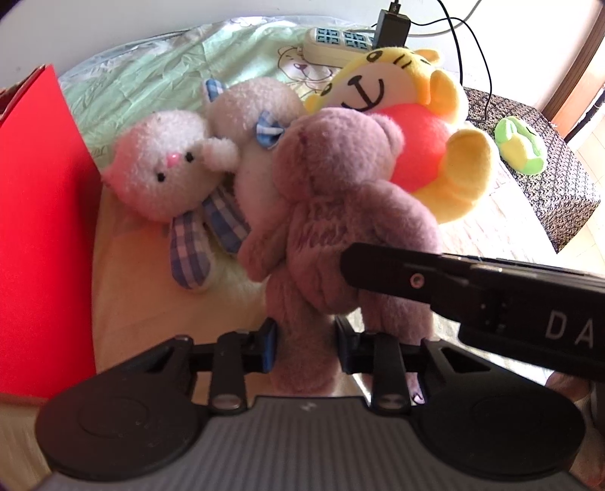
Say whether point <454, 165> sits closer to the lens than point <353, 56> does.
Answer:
yep
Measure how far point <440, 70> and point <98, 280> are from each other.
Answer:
approximately 29.8 centimeters
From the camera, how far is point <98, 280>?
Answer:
approximately 16.3 centimeters
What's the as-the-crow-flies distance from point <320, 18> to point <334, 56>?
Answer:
approximately 23.5 centimeters
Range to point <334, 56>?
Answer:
approximately 32.0 centimeters
